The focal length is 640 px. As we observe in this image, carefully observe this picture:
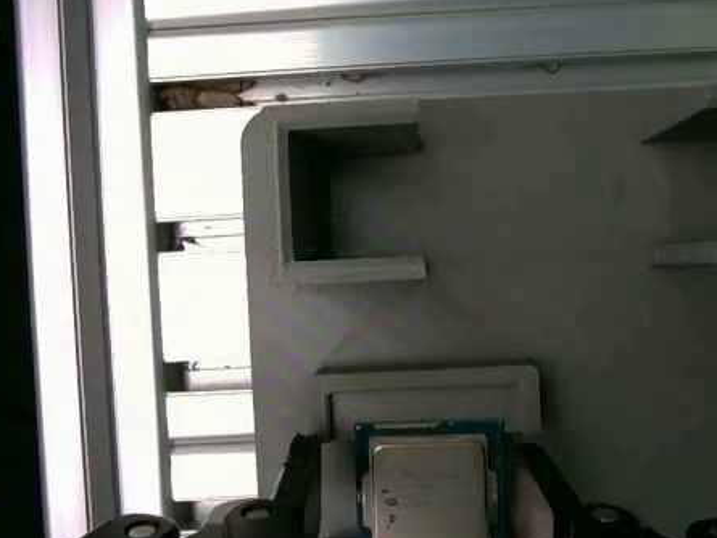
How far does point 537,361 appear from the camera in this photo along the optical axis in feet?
0.560

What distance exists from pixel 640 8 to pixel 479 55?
1.86 inches

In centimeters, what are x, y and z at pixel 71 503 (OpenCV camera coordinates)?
(-8.2, 6.7, 18.6)

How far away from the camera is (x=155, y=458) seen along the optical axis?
0.186 metres

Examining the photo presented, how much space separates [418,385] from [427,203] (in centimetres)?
4.9

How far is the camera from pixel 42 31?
0.607 ft

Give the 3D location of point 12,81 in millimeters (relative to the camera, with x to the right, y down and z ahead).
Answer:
(-557, -302, 1045)

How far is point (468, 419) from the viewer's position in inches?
6.38

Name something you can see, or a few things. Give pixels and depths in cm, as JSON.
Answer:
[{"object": "cpu", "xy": [431, 496], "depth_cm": 15.9}, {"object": "grey fixture", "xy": [572, 268], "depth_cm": 16.9}]

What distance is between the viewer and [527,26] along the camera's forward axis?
0.176 meters

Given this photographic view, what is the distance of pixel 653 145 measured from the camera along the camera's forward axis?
0.548ft

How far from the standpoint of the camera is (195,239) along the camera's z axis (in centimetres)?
18.5

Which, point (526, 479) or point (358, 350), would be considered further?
point (358, 350)

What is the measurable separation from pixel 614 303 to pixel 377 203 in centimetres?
6.9

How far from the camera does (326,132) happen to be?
14.2 cm

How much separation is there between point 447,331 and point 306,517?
2.76 inches
